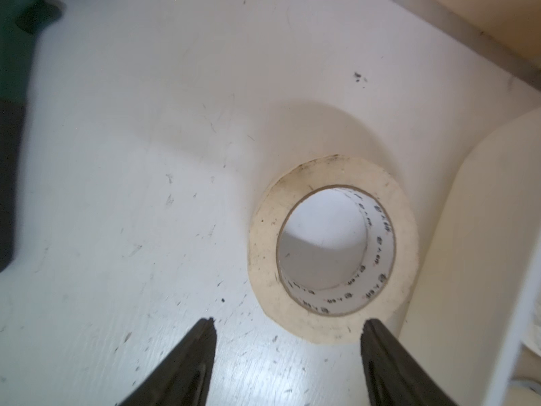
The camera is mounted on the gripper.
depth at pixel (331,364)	19 cm.
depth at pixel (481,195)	13 cm.
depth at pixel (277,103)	17 cm.
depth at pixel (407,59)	18 cm.
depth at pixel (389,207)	14 cm.
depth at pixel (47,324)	17 cm.
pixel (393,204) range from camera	14 cm.
